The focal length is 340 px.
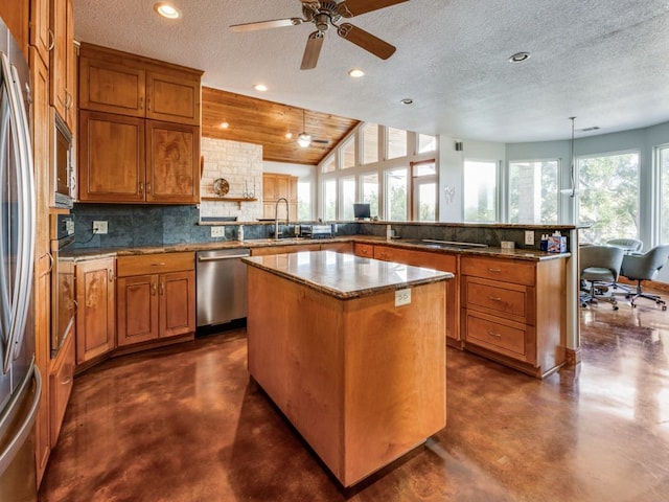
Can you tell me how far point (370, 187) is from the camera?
866 centimetres

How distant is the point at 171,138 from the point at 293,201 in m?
6.40

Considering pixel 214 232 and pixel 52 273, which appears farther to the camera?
pixel 214 232

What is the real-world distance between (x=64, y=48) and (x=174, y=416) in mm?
2172

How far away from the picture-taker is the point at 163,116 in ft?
10.3

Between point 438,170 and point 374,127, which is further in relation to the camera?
point 374,127

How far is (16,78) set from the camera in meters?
0.99

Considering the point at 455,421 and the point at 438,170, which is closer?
the point at 455,421

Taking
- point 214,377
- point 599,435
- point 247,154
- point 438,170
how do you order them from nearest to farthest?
point 599,435, point 214,377, point 438,170, point 247,154

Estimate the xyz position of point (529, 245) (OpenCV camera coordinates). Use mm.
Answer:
(1694, -50, 2938)

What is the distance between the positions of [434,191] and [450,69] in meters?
3.68

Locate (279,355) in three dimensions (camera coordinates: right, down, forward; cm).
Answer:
(-31, 59, 192)

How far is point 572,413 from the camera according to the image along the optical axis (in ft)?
6.68

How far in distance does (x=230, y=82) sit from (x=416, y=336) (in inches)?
127

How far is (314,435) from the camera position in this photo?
1.61 metres

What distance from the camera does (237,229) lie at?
391 centimetres

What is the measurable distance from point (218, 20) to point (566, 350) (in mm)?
3669

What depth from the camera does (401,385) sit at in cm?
158

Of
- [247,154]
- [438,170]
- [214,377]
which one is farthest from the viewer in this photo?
[247,154]

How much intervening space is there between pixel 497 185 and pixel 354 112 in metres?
4.11

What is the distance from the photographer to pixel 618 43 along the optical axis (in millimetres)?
2801

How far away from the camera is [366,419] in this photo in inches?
57.5

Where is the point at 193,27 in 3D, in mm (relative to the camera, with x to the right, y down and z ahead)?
(-1047, -1662, 2518)
